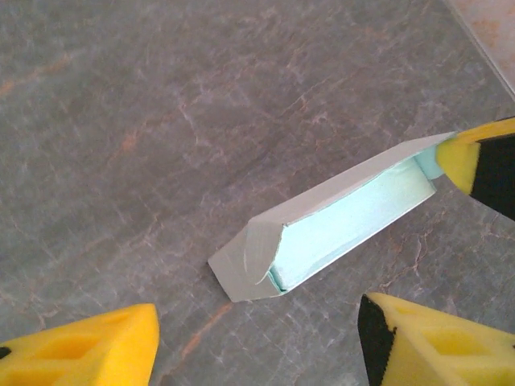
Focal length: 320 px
Q1. Would the gripper still be short of the paper box at [298, 256] after advancing 4.7cm in the direction it points? Answer yes or no.
A1. Yes.

Q2. Is the closest approach of the TCP's axis to the paper box at [298, 256] within 2.3cm? Answer yes or no.
A2. No.

